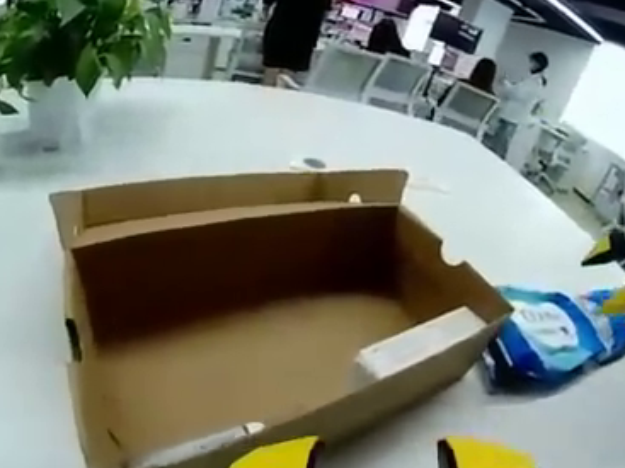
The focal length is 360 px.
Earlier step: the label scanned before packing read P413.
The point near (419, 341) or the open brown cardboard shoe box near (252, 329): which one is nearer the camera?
The point near (419, 341) is the nearer one.
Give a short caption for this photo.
Open box on an office table
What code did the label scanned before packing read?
P413
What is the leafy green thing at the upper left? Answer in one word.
Plant
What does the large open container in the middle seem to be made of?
Brown cardboard
